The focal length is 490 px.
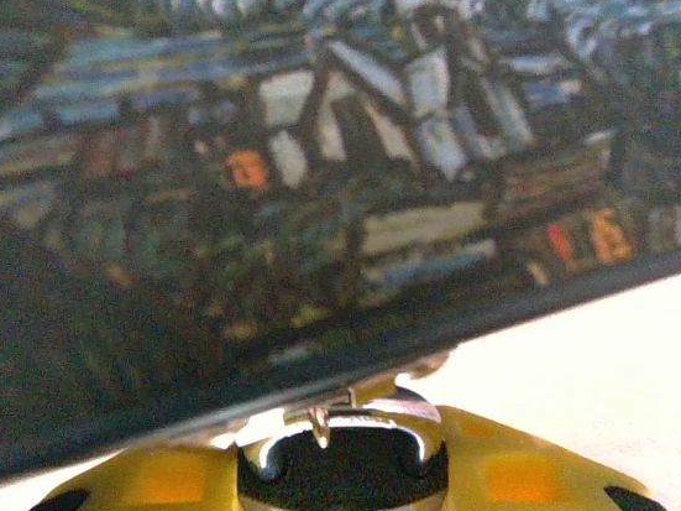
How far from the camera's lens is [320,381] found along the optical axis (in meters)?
0.057

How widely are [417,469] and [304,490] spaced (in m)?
0.017

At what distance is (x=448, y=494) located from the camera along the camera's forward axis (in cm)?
6.5

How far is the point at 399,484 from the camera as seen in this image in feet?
0.235

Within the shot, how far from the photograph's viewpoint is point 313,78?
0.068 metres

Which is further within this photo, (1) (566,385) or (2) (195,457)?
(1) (566,385)

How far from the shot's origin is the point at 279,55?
0.067m

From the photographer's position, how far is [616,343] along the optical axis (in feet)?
0.744

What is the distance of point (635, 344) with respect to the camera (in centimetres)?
23.2

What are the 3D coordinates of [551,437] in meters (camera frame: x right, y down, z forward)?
(0.098, 0.084, 0.223)

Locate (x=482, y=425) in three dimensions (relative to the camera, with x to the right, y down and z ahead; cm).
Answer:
(2.4, 2.8, 8.2)

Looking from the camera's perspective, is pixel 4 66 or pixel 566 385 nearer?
pixel 4 66

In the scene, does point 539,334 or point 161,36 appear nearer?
point 161,36

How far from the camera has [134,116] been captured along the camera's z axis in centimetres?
6.4

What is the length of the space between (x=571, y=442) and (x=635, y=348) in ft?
0.180

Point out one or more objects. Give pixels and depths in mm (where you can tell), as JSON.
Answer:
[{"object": "padlock", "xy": [338, 459], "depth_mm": 73}, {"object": "painted tin", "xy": [324, 176]}]

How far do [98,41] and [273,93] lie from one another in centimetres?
2.4
